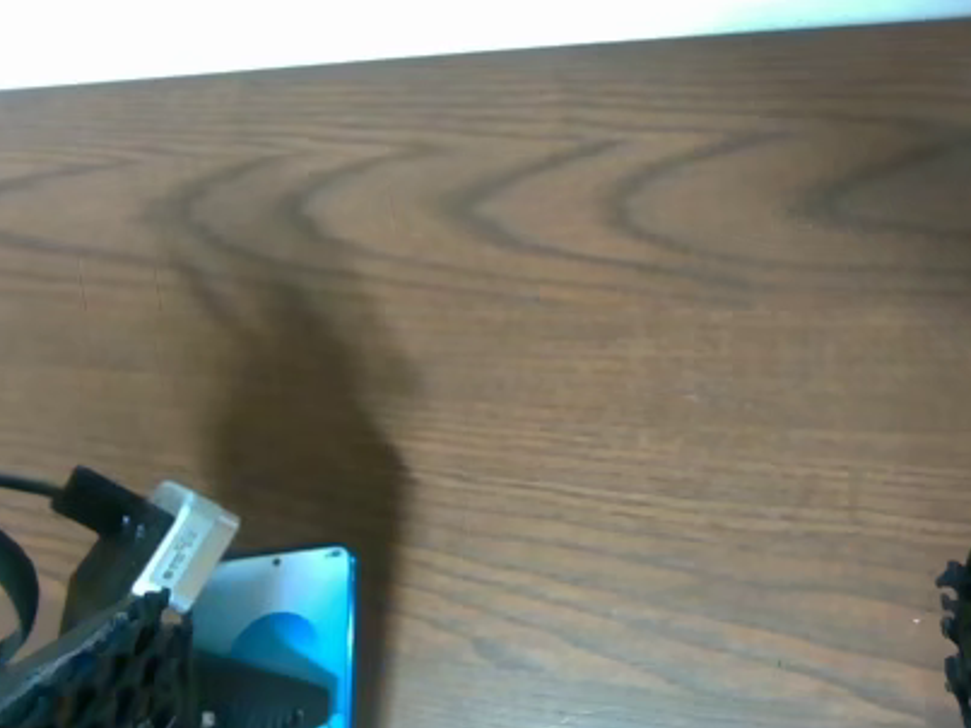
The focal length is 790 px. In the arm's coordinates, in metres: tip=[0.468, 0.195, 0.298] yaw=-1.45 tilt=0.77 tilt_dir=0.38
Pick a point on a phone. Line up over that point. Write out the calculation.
Phone: pixel (275, 608)
Going straight down, the gripper lands at: (685, 618)
Offset right in the image: about -0.175 m
Offset up in the image: about 0.003 m
Image right, in the arm's axes = (cos(yaw), sin(yaw)) = (cos(-1.45), sin(-1.45)) = (0.121, -0.993)
Image up, in the arm's axes = (-sin(yaw), cos(yaw)) = (0.993, 0.121)
Move = offset right * image right + offset up * image up = -0.175 * (0.121, -0.993) + 0.003 * (0.993, 0.121) = (-0.018, 0.174) m
Target = tip + move = (0.468, 0.195) + (-0.018, 0.174) = (0.450, 0.369) m
Length of the move = sqrt((-0.018)^2 + 0.174^2) = 0.175 m
Lined up to begin with (within 0.02 m)? 0.175 >= 0.02, so no
